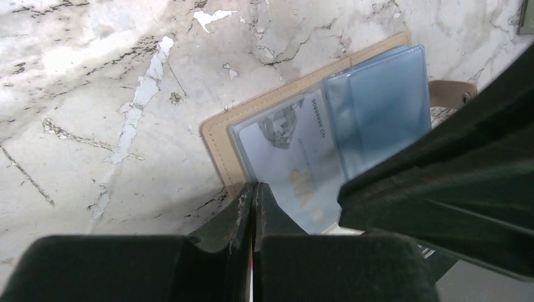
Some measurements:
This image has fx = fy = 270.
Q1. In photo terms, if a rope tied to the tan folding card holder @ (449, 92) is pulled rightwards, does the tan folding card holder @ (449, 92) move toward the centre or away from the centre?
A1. away from the centre

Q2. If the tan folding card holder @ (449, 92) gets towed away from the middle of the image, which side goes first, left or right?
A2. right

